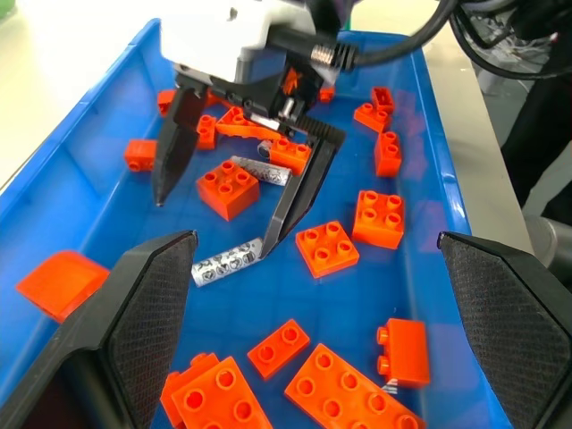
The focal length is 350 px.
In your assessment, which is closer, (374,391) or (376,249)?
(374,391)

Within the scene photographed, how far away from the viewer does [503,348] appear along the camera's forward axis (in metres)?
0.072

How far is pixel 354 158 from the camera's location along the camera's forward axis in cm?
28.0

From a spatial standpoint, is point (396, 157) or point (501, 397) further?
point (396, 157)

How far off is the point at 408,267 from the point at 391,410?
0.083 metres

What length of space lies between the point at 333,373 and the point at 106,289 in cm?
13.4

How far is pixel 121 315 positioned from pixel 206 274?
0.501ft

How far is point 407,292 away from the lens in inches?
8.09

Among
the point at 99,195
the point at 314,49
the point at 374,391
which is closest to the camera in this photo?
the point at 314,49

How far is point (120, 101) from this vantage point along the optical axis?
253 millimetres

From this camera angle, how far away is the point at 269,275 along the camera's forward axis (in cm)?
21.7

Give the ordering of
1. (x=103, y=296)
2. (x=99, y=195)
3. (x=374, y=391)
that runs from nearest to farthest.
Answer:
1. (x=103, y=296)
2. (x=374, y=391)
3. (x=99, y=195)

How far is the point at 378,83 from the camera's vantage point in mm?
319

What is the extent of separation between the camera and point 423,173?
0.696ft

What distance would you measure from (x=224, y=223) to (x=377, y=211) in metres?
0.101

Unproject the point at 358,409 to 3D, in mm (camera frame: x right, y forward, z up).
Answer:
(33, 159, -88)

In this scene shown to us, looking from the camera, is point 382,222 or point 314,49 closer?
point 314,49

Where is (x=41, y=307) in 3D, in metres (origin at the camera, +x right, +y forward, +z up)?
(-0.119, 0.170, -0.044)

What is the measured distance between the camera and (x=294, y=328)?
0.183 meters

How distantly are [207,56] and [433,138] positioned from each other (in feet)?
0.457

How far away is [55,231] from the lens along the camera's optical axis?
202 mm

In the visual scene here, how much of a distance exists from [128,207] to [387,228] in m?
0.176

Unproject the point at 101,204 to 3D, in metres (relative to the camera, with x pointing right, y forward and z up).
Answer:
(-0.127, 0.242, 0.008)
